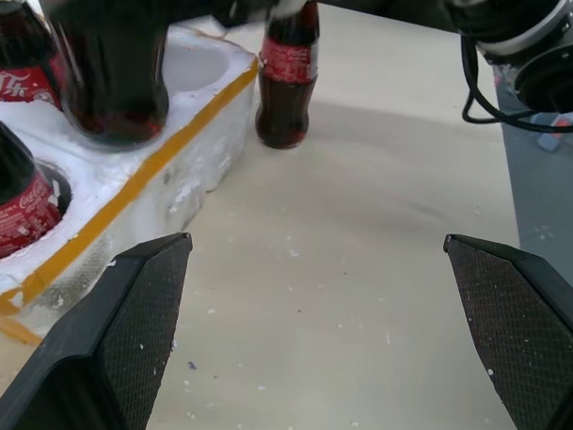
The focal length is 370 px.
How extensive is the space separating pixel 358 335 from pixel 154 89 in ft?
0.677

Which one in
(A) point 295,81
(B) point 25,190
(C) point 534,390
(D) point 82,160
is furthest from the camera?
(A) point 295,81

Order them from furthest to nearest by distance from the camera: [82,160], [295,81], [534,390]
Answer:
[295,81] → [82,160] → [534,390]

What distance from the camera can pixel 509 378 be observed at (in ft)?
0.239

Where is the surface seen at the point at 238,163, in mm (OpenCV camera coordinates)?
(-47, -51, 364)

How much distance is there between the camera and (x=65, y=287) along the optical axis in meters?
0.179

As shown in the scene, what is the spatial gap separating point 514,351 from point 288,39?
0.286 metres

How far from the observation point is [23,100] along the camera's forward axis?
0.753 ft

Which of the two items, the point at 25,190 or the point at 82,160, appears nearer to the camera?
the point at 25,190

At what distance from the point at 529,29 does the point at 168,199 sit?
0.251m

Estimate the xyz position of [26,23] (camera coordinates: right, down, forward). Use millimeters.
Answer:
(-152, -112, 215)

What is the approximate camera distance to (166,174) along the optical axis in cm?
23.0

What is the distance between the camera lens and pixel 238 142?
0.327 m

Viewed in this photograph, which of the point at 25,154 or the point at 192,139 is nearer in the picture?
the point at 25,154

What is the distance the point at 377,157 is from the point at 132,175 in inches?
10.51

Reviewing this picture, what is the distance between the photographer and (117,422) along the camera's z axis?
0.061 meters

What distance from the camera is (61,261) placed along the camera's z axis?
169 millimetres

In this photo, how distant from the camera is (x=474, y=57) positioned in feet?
0.936

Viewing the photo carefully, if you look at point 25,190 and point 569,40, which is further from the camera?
point 569,40

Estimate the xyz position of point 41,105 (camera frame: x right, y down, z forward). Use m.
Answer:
(-0.154, -0.069, 0.230)

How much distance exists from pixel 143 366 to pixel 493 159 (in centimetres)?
44.2

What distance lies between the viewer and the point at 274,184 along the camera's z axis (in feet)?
1.153

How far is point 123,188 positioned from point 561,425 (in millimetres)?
194
